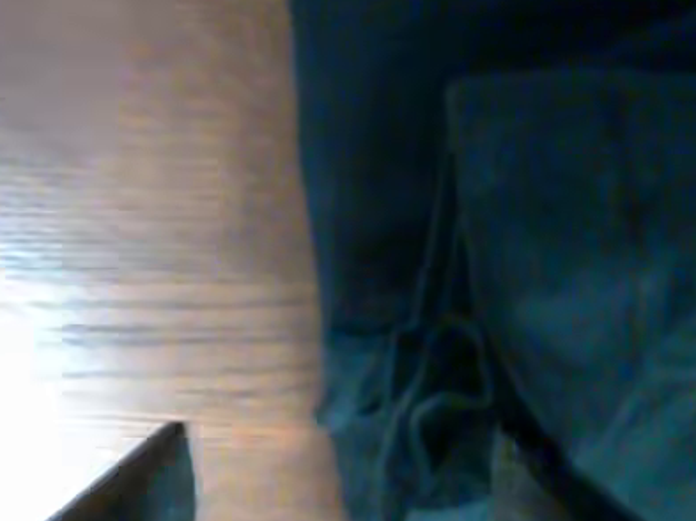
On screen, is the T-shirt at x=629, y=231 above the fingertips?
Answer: yes
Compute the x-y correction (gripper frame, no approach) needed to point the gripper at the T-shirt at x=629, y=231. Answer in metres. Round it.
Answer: 0.06 right / 0.02 up
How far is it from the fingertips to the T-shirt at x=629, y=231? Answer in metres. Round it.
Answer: 0.08
